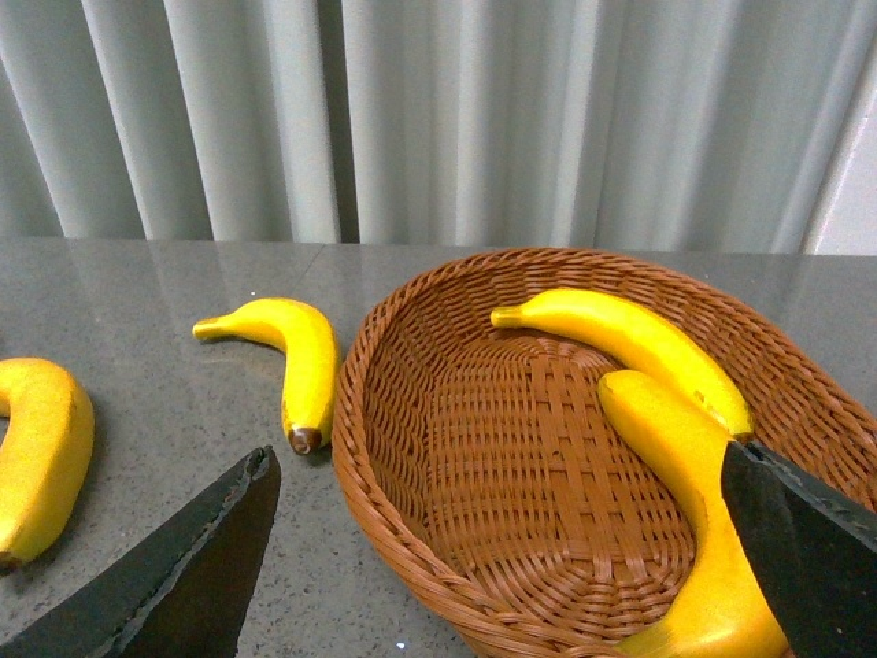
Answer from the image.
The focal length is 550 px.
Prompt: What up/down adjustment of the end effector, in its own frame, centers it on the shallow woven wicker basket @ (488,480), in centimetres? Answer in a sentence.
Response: Jog 14.7 centimeters down.

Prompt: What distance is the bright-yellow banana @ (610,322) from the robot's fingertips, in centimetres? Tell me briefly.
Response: 30.8 centimeters in a straight line.

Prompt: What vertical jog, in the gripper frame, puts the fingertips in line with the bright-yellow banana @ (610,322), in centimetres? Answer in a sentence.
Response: Move 11.5 centimeters down.

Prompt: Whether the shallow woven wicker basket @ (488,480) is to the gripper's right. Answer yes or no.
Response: Yes.

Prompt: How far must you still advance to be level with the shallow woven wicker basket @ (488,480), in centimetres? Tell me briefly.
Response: Looks like 14.2 centimeters.

